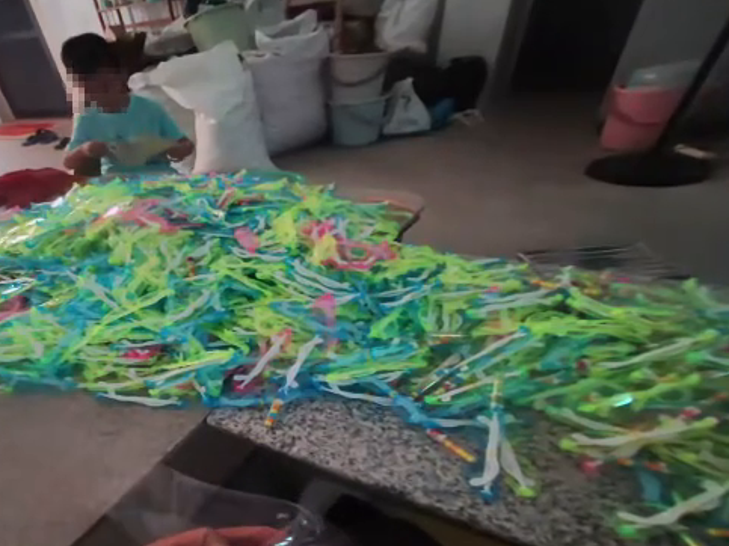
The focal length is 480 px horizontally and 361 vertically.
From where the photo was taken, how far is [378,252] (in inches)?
33.43

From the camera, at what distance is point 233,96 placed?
2.614m

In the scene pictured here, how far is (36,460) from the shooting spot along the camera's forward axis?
1.506 feet

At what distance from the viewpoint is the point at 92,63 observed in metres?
1.477

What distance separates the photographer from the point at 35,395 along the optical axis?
55.9 cm

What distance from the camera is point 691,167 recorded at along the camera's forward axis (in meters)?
2.626

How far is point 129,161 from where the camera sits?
153.1cm

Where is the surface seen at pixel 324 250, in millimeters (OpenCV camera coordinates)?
(-68, -47, 813)

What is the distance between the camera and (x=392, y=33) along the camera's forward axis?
3229 mm

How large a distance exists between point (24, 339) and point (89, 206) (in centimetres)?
44.6

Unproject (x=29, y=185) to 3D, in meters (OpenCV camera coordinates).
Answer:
(-0.969, -0.362, 1.289)

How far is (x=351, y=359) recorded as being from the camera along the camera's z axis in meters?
0.630

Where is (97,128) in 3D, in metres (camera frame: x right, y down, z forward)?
(-0.920, -0.676, 1.631)

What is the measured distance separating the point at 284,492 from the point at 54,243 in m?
0.779
